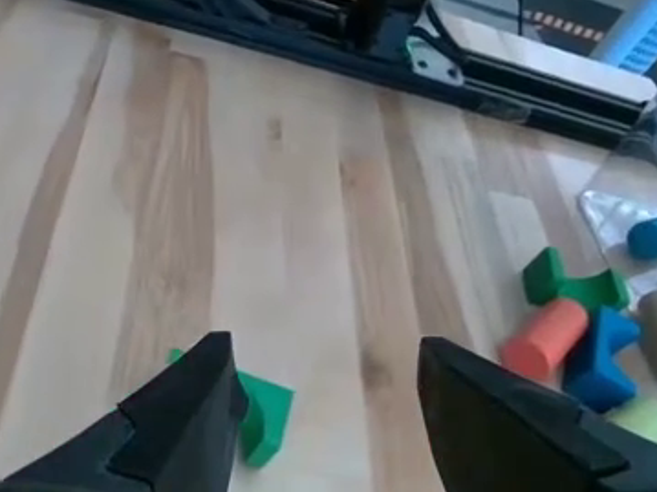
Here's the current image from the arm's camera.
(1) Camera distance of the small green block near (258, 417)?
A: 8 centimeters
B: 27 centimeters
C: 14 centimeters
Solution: B
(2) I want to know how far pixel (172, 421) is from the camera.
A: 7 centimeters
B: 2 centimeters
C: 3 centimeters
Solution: A
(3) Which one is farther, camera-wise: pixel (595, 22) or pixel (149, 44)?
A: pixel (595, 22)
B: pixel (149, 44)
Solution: A
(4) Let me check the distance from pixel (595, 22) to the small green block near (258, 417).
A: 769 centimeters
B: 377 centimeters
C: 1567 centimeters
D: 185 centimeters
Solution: B
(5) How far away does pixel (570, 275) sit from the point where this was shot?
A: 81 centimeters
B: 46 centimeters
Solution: B
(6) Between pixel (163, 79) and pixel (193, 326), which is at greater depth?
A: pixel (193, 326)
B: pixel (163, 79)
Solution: B
